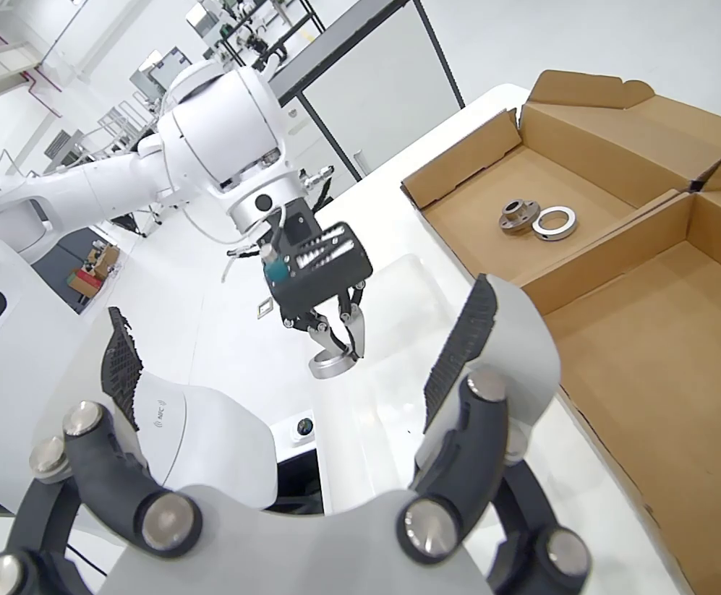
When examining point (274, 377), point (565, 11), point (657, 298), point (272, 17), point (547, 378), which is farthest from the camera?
point (272, 17)

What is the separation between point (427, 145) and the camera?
0.786 m

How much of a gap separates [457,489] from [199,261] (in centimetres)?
368.5

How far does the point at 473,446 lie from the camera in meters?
0.070

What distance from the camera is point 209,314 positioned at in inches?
101.82

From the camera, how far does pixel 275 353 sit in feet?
6.195

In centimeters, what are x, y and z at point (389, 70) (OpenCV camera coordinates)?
(7.4, -61.7, 92.8)

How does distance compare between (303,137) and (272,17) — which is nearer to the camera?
(303,137)

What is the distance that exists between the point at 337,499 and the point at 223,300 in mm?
2433

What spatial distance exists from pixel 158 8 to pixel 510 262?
6.628m

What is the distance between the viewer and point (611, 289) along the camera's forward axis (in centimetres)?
41.9

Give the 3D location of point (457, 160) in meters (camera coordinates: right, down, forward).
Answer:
(0.163, -0.240, 0.623)

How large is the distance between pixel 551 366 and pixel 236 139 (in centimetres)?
28.5

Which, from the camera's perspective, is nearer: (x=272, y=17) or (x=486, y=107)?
(x=486, y=107)

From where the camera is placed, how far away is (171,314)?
2985mm

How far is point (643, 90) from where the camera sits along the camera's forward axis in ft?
2.102

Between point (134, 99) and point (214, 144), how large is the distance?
6347mm

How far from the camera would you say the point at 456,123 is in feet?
2.549

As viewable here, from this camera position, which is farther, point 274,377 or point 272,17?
point 272,17

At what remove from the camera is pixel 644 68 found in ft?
5.249

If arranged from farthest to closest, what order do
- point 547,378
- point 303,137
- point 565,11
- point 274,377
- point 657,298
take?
point 565,11 → point 274,377 → point 303,137 → point 657,298 → point 547,378

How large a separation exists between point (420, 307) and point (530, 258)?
0.529 ft

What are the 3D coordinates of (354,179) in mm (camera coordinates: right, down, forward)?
(-33, -397, 1166)
